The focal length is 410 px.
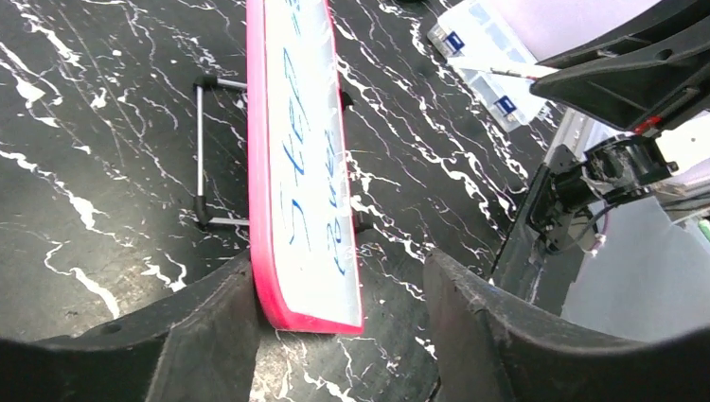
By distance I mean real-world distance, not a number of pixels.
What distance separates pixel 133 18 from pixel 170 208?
198 millimetres

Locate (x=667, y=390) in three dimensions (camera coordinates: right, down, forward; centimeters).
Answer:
(2.9, 1.8, 3.8)

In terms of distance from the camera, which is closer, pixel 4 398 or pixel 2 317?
pixel 4 398

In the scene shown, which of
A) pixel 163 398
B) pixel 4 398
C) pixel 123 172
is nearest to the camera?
pixel 4 398

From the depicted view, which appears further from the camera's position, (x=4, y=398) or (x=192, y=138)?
(x=192, y=138)

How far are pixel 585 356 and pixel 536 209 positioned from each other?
586mm

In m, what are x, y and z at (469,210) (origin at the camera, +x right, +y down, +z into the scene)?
(0.147, 0.012, 0.527)

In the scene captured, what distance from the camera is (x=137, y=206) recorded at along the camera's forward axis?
33.5 cm

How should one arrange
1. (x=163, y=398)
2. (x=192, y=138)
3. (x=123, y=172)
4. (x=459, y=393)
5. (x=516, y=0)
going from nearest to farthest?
(x=163, y=398), (x=459, y=393), (x=123, y=172), (x=192, y=138), (x=516, y=0)

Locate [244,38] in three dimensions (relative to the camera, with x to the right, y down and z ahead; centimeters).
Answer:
(-12.1, -17.9, 44.8)

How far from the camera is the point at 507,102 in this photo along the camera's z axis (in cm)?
59.0

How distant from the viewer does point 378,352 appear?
1.298ft

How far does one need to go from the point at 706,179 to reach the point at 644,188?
1.175ft

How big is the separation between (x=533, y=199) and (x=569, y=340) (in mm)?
581

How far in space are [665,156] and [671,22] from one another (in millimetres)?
296

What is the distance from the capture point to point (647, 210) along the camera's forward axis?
77.0 centimetres

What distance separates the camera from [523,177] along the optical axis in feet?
2.002

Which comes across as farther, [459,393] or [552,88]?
[552,88]

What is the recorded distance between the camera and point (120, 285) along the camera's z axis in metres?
0.309

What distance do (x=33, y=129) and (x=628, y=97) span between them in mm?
450

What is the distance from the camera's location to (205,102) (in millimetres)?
399

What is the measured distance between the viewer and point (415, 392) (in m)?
0.400

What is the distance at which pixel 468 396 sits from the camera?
0.089m
